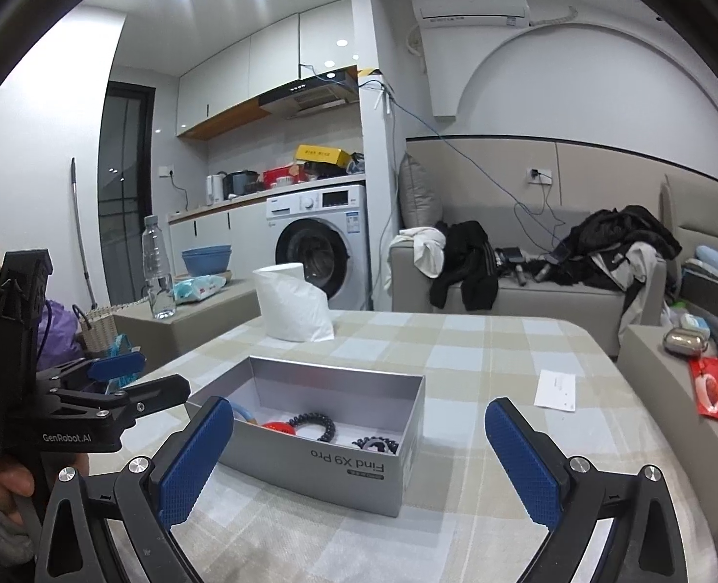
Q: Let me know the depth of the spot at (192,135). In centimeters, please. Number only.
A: 213.9
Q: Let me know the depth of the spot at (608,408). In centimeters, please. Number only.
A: 22.2
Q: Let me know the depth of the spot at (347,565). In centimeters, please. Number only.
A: 12.4
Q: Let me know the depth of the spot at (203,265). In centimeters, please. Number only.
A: 79.1
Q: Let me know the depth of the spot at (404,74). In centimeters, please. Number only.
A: 154.6
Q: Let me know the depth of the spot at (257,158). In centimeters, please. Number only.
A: 226.0
